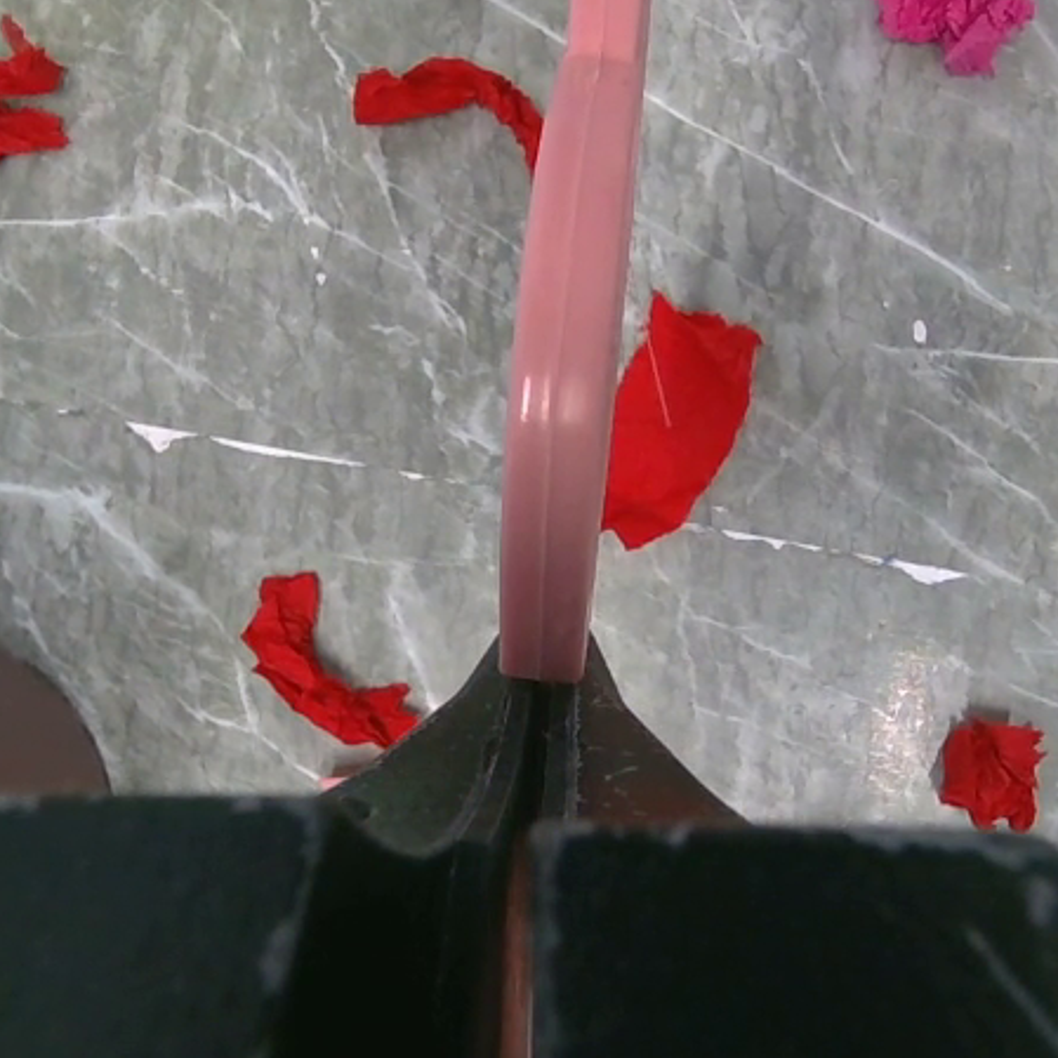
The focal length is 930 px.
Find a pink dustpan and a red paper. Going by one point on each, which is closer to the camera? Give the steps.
Pink dustpan: at (573, 286), depth ≈ 10.1 cm
Red paper: at (356, 715), depth ≈ 34.8 cm
Depths: 10.1 < 34.8
Answer: pink dustpan
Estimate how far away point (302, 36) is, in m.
0.36
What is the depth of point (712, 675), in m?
0.34
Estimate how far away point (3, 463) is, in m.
0.37
